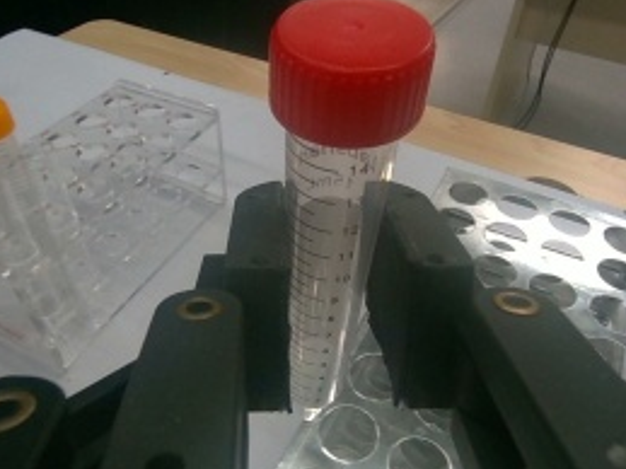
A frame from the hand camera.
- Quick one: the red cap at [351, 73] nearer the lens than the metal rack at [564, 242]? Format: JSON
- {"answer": true}
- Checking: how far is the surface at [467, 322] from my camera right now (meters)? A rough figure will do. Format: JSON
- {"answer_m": 0.07}
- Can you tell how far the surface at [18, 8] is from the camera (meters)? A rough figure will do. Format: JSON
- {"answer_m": 0.96}
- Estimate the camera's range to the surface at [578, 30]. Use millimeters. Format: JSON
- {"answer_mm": 1363}
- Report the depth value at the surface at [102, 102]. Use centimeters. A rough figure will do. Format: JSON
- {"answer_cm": 32}
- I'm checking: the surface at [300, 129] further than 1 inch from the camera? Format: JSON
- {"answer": true}
